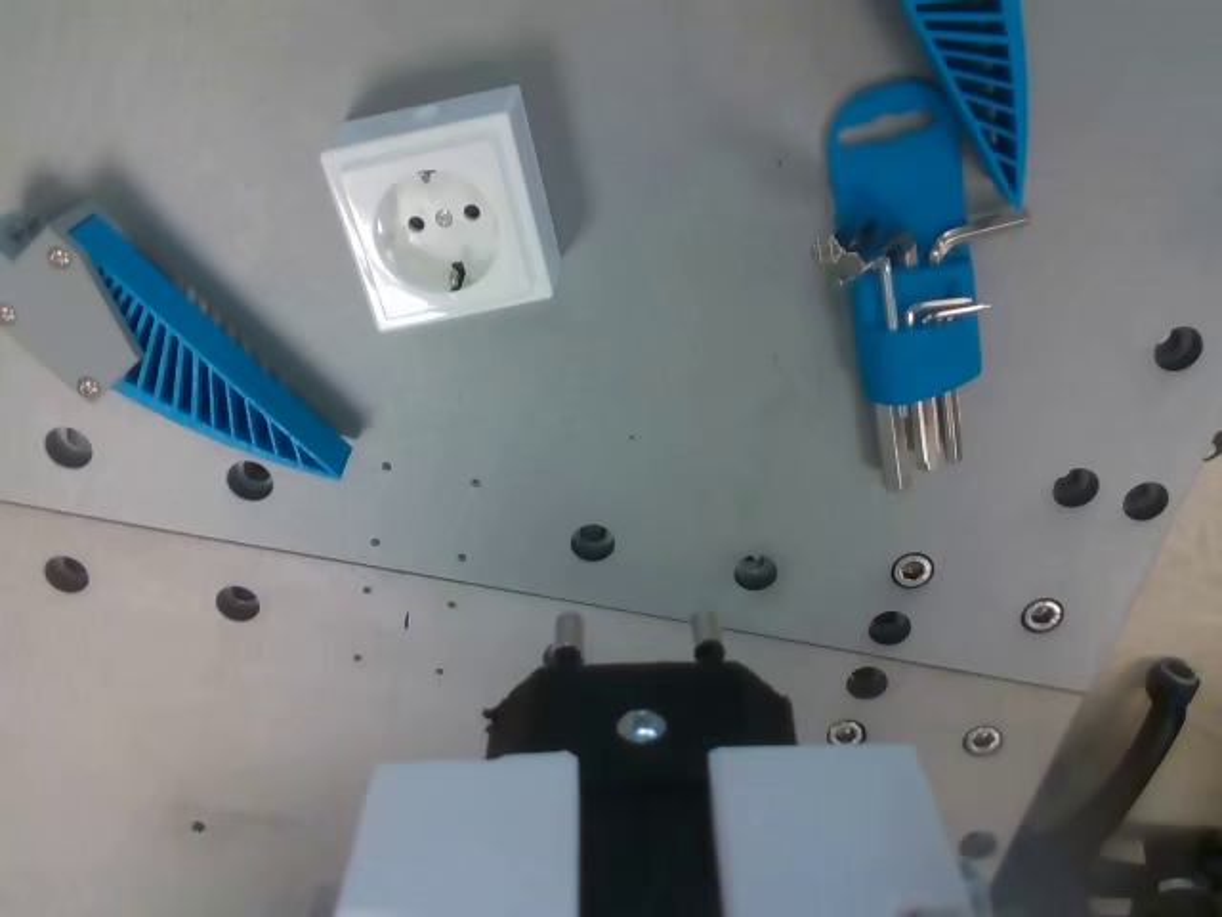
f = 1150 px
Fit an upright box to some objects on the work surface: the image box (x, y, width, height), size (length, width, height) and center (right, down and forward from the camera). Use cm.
1. white power socket: [321, 86, 240, 245], [6.3, 6.2, 5.1], [-5.3, -8.7, 39.0] cm

